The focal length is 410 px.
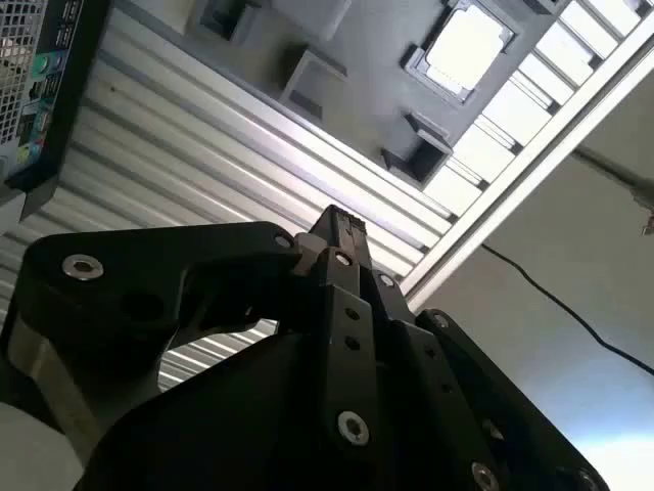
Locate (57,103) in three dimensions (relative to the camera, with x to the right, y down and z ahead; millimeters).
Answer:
(-196, -103, 292)

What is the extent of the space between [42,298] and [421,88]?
0.970 ft

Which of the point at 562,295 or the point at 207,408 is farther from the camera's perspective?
the point at 562,295

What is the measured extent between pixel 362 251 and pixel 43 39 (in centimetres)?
24.7

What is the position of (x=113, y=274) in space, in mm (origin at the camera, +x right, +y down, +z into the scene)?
(-39, 5, 73)

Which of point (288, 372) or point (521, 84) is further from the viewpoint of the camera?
point (521, 84)

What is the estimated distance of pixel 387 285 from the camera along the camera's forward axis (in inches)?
4.78

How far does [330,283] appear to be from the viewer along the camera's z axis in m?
0.10

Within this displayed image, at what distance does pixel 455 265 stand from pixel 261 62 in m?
0.26

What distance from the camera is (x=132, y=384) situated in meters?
0.07

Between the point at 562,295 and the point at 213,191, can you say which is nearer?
the point at 213,191

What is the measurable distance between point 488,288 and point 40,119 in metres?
1.42

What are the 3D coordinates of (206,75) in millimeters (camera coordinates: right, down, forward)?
(-90, -128, 303)

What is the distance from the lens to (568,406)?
1770 millimetres

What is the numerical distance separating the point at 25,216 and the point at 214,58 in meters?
0.18

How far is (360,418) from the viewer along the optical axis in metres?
0.07

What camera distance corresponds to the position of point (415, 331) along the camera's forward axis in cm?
9.6

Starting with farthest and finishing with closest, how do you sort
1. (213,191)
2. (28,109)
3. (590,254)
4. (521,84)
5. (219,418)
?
1. (590,254)
2. (213,191)
3. (521,84)
4. (28,109)
5. (219,418)

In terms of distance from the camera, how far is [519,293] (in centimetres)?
145.4

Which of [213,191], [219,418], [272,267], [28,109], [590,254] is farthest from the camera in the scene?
[590,254]

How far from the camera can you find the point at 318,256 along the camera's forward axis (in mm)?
115

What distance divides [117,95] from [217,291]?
282 mm

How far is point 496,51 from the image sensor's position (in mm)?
279
